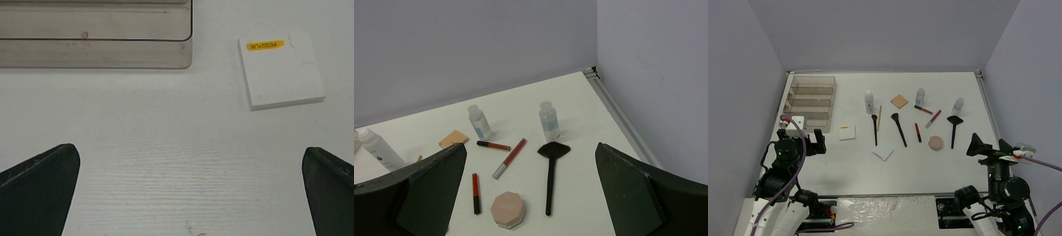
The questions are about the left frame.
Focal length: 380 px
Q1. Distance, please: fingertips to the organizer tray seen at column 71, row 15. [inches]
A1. Distance from the claw tips to the organizer tray seen at column 71, row 15 is estimated at 12.4 inches.

